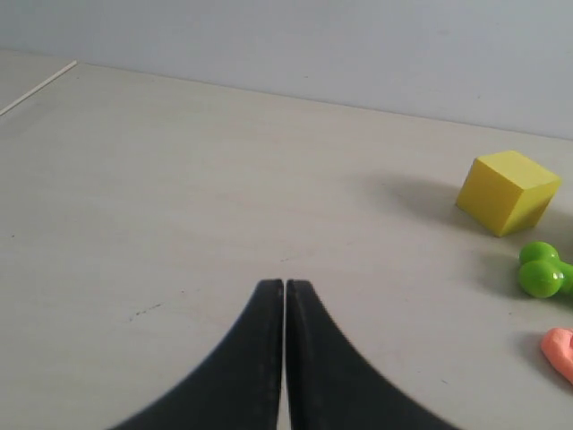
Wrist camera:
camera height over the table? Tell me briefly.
The lens's height over the table is 26.6 cm.
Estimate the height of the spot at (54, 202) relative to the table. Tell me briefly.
The spot at (54, 202) is 0.0 cm above the table.
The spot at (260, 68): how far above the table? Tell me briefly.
The spot at (260, 68) is 3.5 cm above the table.
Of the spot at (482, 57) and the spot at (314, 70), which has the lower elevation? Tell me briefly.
Of the spot at (482, 57) and the spot at (314, 70), the spot at (314, 70) is lower.
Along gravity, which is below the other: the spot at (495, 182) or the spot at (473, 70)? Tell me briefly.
Of the spot at (495, 182) and the spot at (473, 70), the spot at (495, 182) is lower.
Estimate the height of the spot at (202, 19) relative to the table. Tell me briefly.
The spot at (202, 19) is 9.1 cm above the table.
